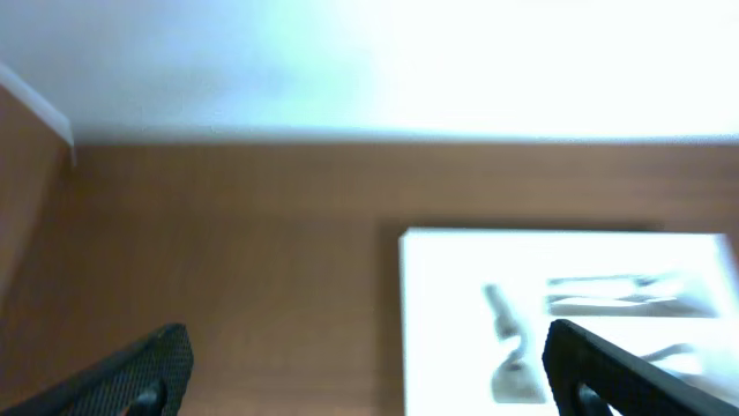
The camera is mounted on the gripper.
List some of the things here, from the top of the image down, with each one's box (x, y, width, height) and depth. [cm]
- white tray: [401, 229, 338, 187], 53.5 cm
- silver metal utensil: [546, 272, 170, 46], 55.5 cm
- silver metal utensil: [484, 284, 61, 119], 51.2 cm

